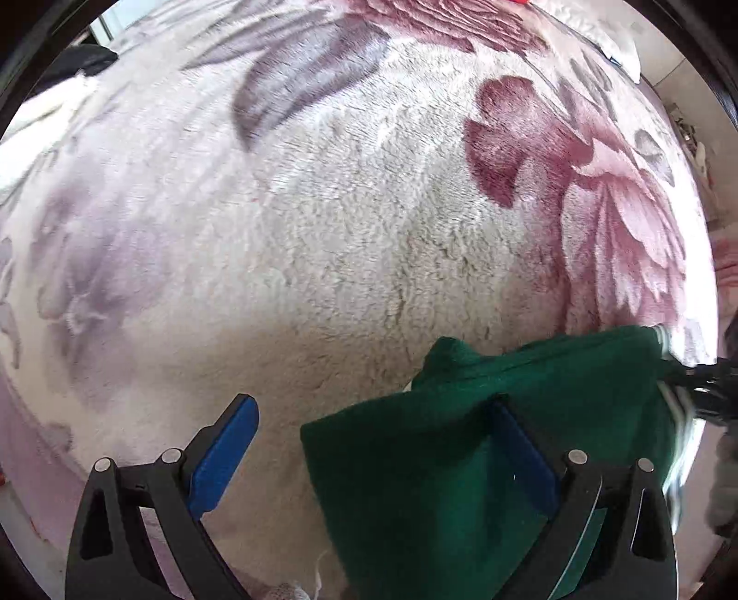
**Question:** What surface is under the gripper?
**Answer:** A fluffy floral blanket

**Question:** Looking at this photo, what's the depth of the dark green garment at pixel <461, 443> (centimetres)?
**Answer:** 12.8 cm

**Question:** Estimate how far the spot at <498, 500> lies from the spot at <355, 288> in the physical scene. (in centimetres)
**Answer:** 14.2 cm

**Question:** how far apart the dark green garment at pixel <461, 443> and the fluffy floral blanket at pixel <322, 230>
(in centimetres)
**Answer:** 13.3 cm

**Question:** Distance from the spot at <395, 343> to the spot at <139, 211> (centimetres)?
**Answer:** 19.1 cm

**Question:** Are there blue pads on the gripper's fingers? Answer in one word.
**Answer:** Yes

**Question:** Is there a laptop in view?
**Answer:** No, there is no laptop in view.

